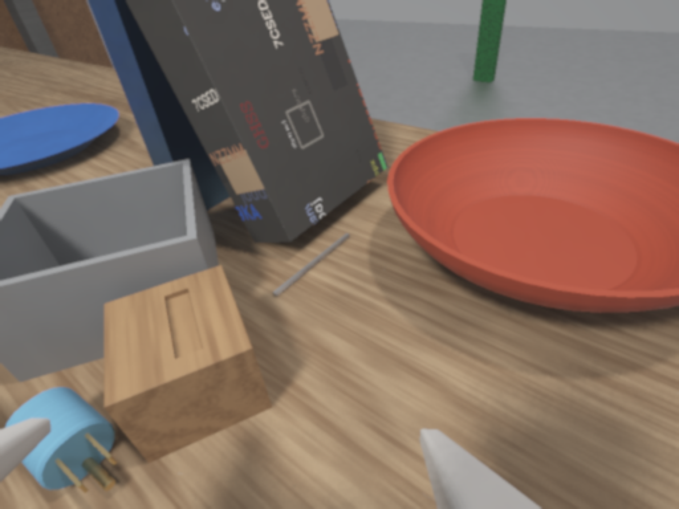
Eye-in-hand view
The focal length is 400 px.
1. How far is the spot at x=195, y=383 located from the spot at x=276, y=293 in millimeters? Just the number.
98
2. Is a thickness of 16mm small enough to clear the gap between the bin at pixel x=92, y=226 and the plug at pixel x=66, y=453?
Yes.
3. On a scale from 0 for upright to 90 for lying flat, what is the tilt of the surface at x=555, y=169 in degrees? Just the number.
52
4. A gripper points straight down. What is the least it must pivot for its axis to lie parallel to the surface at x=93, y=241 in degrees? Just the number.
0
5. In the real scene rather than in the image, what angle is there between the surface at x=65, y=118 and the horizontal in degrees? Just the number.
25
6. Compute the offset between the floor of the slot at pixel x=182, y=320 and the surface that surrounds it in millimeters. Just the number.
3
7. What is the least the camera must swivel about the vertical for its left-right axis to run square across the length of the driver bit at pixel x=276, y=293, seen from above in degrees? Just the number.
42
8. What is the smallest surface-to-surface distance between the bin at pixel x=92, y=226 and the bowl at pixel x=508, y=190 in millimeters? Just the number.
111
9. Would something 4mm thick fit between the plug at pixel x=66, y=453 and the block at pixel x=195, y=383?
Yes.
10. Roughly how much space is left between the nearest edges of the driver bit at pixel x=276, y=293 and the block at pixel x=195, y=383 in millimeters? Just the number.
28
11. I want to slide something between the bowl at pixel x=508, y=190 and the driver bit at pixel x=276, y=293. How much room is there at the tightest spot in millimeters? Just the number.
50
